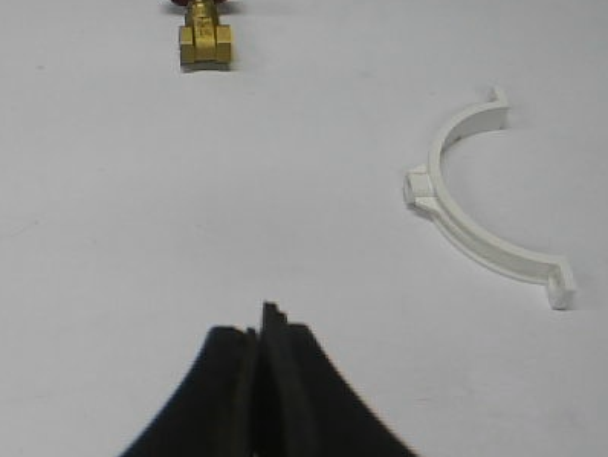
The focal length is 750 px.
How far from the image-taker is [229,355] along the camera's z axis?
0.113 m

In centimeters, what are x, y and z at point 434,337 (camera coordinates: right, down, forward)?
(6.6, 5.5, 38.8)

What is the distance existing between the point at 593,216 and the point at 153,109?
27.0 cm

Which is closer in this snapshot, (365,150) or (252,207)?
(252,207)

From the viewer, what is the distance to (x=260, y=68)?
0.494 m

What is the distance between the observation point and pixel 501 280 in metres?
0.413

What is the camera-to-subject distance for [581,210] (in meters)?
0.448

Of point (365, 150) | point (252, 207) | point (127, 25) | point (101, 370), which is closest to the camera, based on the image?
point (101, 370)

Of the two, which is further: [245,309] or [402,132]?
[402,132]

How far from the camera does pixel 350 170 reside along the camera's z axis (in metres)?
0.449

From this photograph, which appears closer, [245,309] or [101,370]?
[101,370]

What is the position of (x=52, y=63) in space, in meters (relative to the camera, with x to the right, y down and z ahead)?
(-0.164, -0.107, 0.477)

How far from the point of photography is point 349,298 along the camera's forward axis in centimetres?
39.6

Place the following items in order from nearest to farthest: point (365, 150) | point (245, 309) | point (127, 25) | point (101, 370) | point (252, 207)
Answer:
point (101, 370)
point (245, 309)
point (252, 207)
point (365, 150)
point (127, 25)

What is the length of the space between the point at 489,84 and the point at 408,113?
0.065m

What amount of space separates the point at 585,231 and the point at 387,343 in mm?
142

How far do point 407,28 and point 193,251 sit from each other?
0.242 meters

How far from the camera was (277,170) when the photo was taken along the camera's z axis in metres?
0.443

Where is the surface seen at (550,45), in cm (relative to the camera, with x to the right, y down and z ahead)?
(17.2, -12.9, 53.6)

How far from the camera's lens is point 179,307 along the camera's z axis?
1.252 feet

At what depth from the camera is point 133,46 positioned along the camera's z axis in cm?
49.5

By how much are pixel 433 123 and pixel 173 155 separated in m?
0.166

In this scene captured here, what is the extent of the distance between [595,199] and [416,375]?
0.167 metres
